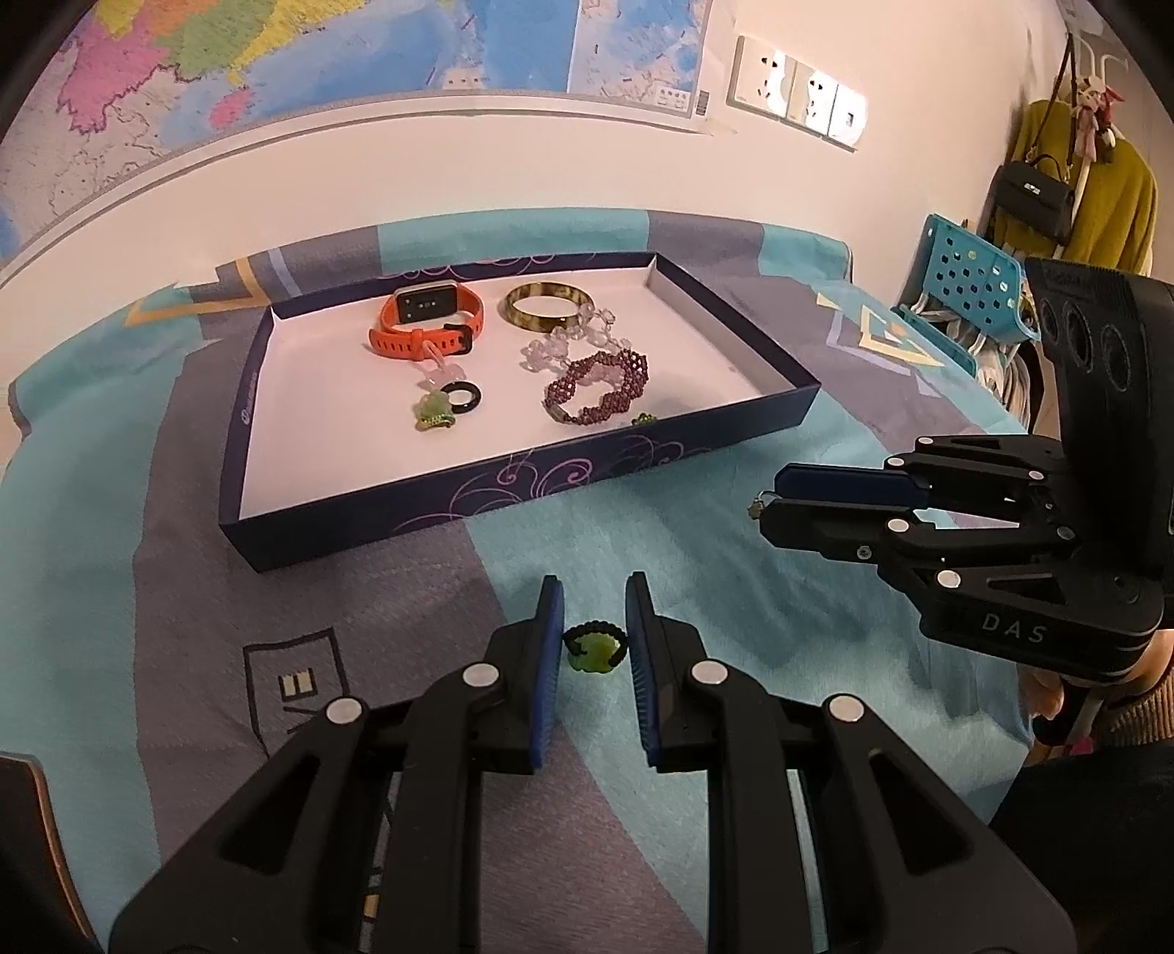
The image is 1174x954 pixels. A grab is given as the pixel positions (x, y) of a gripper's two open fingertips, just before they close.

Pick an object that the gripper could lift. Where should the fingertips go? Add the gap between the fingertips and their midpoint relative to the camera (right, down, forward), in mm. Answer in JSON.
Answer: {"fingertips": [[398, 423], [474, 412]], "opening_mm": 38, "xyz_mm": [-75, -27, 209]}

